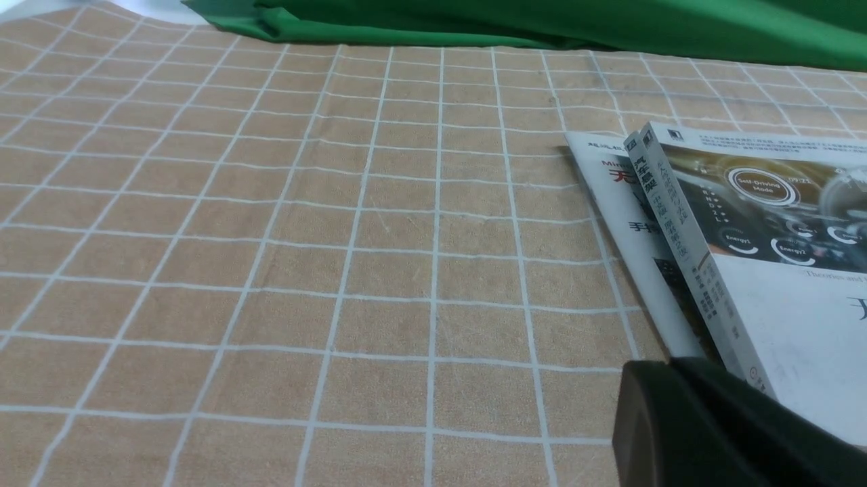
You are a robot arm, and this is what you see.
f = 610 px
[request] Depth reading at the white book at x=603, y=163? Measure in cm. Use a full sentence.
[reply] From the viewpoint of this photo, the white book at x=603, y=163 is 43.1 centimetres away.
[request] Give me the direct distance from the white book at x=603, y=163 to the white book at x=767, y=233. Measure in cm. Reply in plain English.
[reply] Straight-line distance, the white book at x=603, y=163 to the white book at x=767, y=233: 13.0 centimetres.
